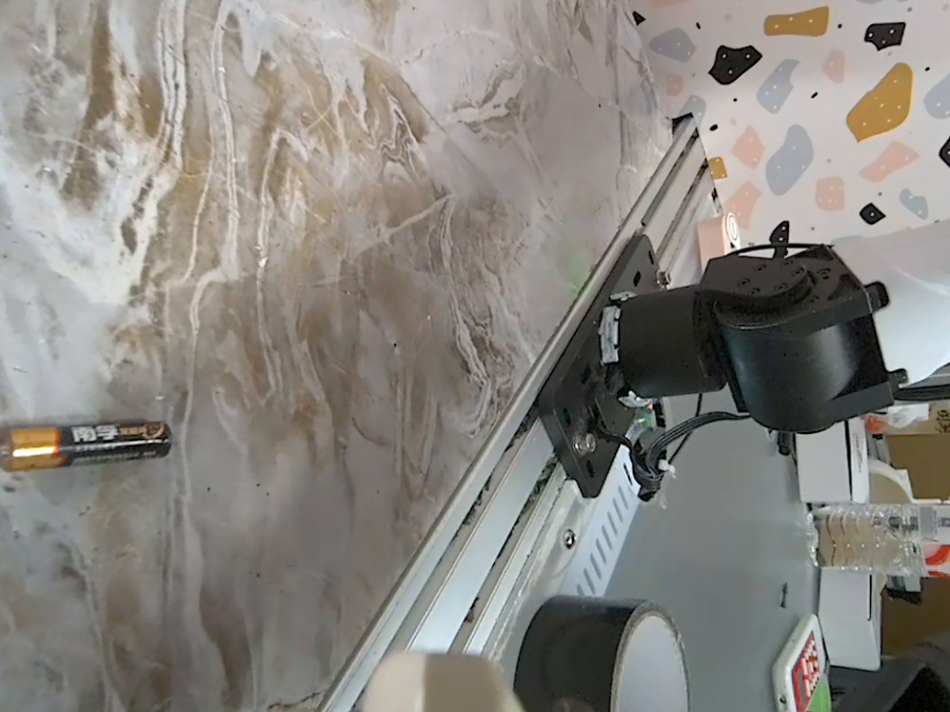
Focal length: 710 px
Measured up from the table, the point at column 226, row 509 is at 0 cm.
